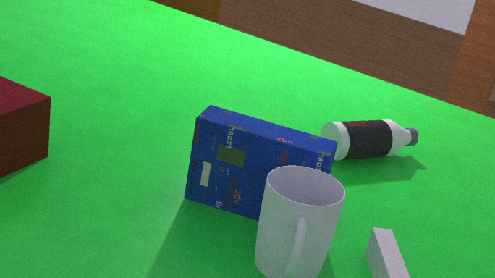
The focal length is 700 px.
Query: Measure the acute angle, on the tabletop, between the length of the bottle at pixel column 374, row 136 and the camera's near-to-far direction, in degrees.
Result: 60
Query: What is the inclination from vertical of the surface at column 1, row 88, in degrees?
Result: 90
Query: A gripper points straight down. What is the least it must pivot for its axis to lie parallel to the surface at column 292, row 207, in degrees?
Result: 0
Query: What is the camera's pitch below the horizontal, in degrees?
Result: 25
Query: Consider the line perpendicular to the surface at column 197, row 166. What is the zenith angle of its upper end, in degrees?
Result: 90
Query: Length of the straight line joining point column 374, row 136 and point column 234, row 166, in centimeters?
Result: 30
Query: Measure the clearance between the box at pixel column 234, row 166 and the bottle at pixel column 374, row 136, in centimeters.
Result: 17
